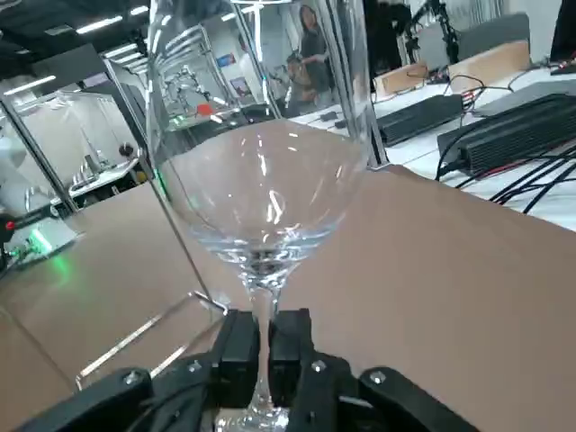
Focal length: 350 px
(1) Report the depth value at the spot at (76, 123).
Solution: 380.7 centimetres.
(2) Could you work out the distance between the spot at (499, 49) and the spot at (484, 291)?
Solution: 111.5 centimetres.
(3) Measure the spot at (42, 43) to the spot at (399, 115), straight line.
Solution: 705.8 centimetres.
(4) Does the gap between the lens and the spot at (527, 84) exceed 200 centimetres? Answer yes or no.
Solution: No.
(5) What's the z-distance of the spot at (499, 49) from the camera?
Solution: 114.0 centimetres.
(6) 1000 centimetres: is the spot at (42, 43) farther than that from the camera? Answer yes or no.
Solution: No.
